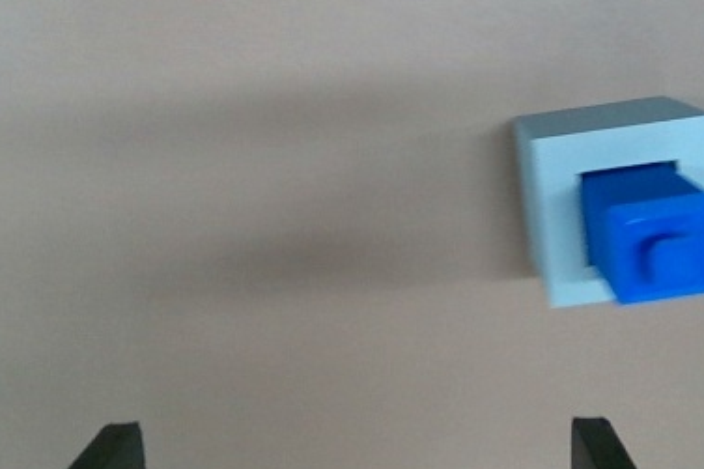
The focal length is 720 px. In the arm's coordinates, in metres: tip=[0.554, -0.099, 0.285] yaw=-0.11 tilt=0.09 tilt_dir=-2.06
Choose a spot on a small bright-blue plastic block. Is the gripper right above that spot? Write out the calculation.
Small bright-blue plastic block: pixel (648, 221)
Spot straight below the gripper: (411, 155)
Gap right in the picture ≈ 0.106 m
Gap up in the picture ≈ -0.003 m
Picture right, in the arm's axes = (cos(yaw), sin(yaw)) = (cos(-0.11), sin(-0.11)) = (0.994, -0.110)
Picture up, in the arm's axes = (-sin(yaw), cos(yaw)) = (0.110, 0.994)
Move = gap right * picture right + gap up * picture up = 0.106 * (0.994, -0.110) + (-0.003) * (0.110, 0.994) = (0.105, -0.015) m
New position = tip + move = (0.554, -0.099) + (0.105, -0.015) = (0.659, -0.114) m
Length of the move = sqrt(0.105^2 + (-0.015)^2) = 0.106 m
Lined up (within 0.02 m)? 0.106 >= 0.02, so no
